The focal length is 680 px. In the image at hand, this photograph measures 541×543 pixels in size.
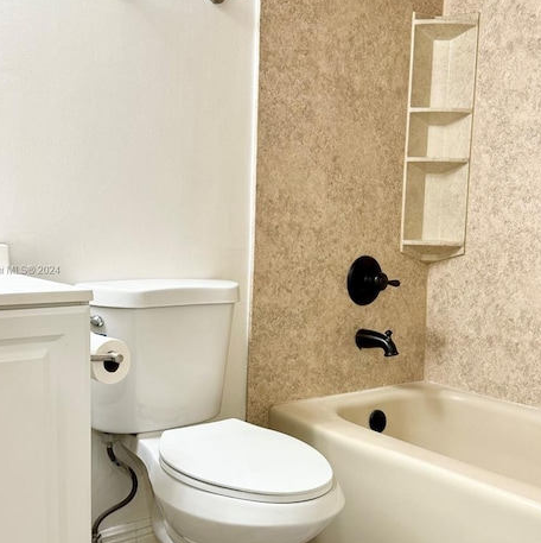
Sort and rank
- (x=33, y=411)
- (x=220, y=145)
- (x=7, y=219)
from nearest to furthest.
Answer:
(x=33, y=411) → (x=7, y=219) → (x=220, y=145)

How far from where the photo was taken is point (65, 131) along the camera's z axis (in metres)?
1.82

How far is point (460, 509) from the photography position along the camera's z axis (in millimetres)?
1683

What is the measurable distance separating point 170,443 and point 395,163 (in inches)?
54.4

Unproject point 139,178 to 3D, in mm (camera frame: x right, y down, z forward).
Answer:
(-372, -263, 1949)

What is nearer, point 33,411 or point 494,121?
point 33,411

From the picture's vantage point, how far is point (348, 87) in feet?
7.67

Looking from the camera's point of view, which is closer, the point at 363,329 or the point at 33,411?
the point at 33,411

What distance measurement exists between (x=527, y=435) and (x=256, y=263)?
3.45 feet

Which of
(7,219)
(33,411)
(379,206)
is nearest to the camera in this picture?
(33,411)

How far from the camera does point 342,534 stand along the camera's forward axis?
2.01 metres

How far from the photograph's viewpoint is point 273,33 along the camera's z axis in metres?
2.16

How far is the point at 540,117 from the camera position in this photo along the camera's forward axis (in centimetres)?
226

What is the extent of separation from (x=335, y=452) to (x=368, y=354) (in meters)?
0.57

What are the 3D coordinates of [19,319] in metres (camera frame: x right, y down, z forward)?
(-0.45, 0.09, 1.25)

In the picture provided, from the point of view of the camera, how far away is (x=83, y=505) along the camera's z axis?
1357 millimetres

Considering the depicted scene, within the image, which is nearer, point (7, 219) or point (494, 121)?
point (7, 219)

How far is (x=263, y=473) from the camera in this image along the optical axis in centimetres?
148

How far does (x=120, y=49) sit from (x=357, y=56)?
86cm

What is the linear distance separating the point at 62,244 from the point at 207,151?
20.7 inches

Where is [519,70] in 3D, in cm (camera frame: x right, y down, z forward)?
(85, -69, 231)

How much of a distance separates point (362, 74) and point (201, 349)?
1.16 m

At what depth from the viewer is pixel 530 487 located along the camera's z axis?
65.0 inches
